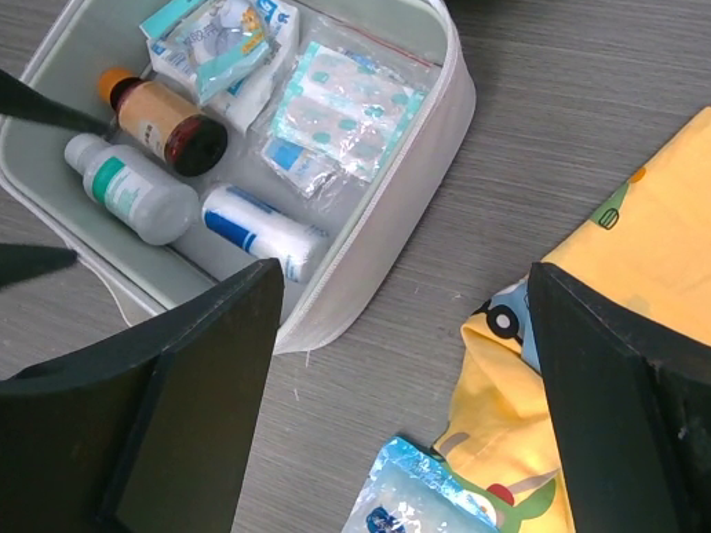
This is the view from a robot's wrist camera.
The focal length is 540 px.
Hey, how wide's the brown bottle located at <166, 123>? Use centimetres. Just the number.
4.1
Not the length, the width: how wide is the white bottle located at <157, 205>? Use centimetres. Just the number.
4.2
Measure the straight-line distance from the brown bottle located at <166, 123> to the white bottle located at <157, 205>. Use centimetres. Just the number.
5.5
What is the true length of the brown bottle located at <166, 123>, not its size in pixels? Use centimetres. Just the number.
10.7
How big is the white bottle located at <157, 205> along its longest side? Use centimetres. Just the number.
10.5
